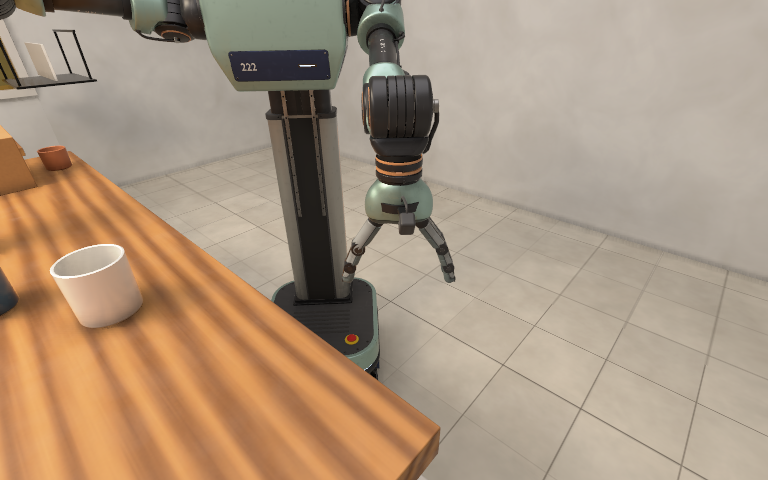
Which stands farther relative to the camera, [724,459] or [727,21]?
[727,21]

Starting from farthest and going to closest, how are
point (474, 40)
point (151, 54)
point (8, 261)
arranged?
point (151, 54) > point (474, 40) > point (8, 261)

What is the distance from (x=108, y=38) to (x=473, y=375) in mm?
3472

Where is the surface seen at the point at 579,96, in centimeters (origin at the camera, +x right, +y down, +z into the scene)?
(114.2, -83.8, 223.0)

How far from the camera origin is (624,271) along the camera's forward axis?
207.4 centimetres

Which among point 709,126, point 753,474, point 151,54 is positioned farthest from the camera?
point 151,54

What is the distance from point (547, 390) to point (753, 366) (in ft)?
2.800

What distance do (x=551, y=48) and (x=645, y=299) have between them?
1.488m

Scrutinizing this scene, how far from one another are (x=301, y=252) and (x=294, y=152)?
367 mm

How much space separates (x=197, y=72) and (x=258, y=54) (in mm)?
3078

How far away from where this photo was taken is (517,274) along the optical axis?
2.065m

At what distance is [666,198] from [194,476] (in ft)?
8.305

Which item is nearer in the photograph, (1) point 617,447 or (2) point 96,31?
(1) point 617,447

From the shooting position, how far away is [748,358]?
5.056ft

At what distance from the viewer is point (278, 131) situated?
3.793 ft

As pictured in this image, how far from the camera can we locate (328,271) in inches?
56.01

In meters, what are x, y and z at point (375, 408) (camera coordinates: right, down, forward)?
(-0.010, 0.196, 0.444)

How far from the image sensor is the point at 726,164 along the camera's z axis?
1.905 meters

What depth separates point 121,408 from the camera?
449mm

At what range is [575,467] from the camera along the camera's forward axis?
1181mm

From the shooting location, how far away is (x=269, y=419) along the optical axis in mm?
433

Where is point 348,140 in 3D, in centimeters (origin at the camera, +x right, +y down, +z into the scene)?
(-34.7, -97.2, 373.0)

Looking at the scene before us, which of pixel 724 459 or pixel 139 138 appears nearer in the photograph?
pixel 724 459
